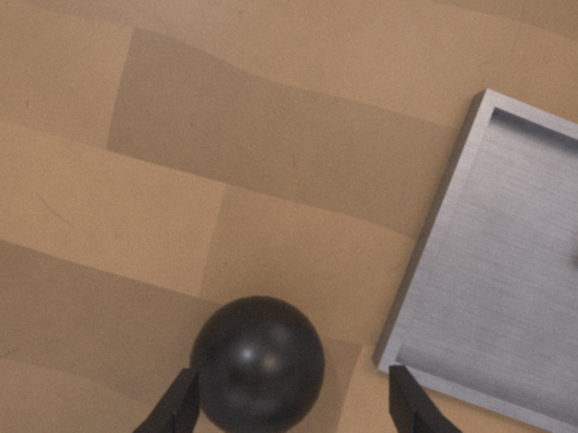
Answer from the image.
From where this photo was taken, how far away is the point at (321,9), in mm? 194 millimeters.
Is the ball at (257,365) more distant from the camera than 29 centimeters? No.
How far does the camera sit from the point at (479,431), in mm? 207 millimeters.
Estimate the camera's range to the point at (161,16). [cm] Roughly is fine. 19 centimeters.
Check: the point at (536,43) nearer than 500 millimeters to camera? Yes.
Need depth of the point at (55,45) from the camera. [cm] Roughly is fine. 19 centimeters.
